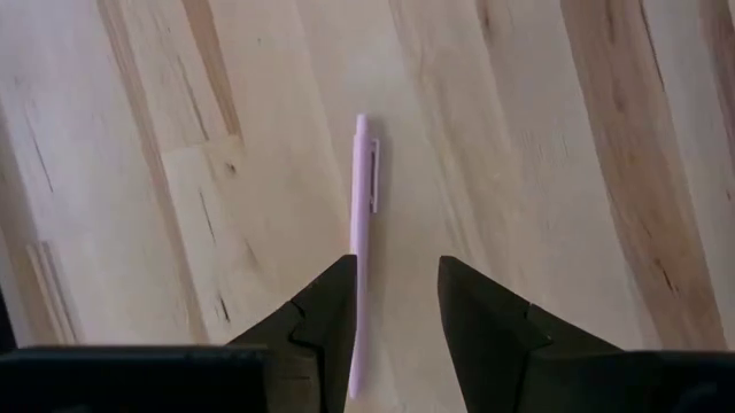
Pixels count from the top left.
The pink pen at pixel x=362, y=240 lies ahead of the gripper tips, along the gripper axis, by 7.4 centimeters.
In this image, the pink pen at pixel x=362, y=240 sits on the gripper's left.
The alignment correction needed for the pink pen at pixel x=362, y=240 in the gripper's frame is 1.4 centimeters to the left and 2.3 centimeters down.
